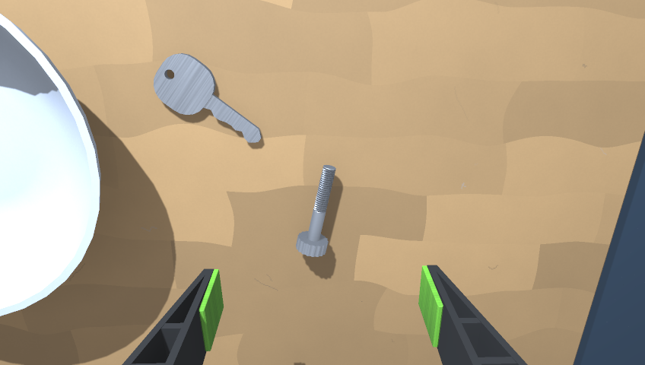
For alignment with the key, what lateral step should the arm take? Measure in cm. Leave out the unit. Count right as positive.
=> -5.1
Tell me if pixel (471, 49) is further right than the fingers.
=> Yep.
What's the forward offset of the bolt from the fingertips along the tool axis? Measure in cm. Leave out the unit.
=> 4.9
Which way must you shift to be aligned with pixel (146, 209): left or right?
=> left
